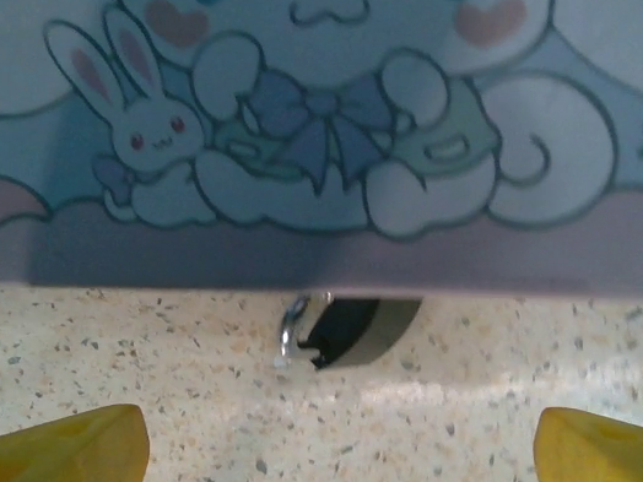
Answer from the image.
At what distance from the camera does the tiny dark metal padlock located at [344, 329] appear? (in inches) 4.7 in
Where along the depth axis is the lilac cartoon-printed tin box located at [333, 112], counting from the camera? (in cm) 6.8 cm
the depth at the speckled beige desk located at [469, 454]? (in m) 0.145 m
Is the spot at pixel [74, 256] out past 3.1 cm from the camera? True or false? true
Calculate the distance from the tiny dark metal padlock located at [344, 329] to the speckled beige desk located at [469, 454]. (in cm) 6.5 cm
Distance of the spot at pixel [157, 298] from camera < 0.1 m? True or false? false
